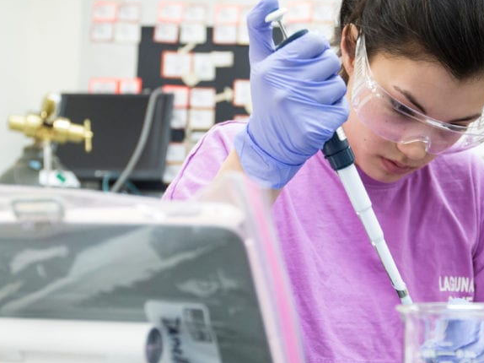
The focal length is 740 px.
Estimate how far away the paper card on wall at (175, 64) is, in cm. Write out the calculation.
Endpoints: (161, 65), (191, 65)
Physical size ≈ 10.8 cm
Size in the image = 191 − 161 = 30 px
Depth = focal length × physical size / size in the image = 740 × 10.8 / 30 = 266.4 cm
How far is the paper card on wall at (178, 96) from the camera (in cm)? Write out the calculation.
Endpoints: (162, 90), (190, 90)
Physical size ≈ 9.7 cm
Size in the image = 190 − 162 = 28 px
Depth = focal length × physical size / size in the image = 740 × 9.7 / 28 = 256.4 cm
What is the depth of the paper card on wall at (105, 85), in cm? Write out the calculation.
Endpoints: (88, 84), (118, 85)
Physical size ≈ 10.9 cm
Size in the image = √((118 − 88)² + (85 − 84)²) = 30 px
Depth = focal length × physical size / size in the image = 740 × 10.9 / 30 = 268.9 cm
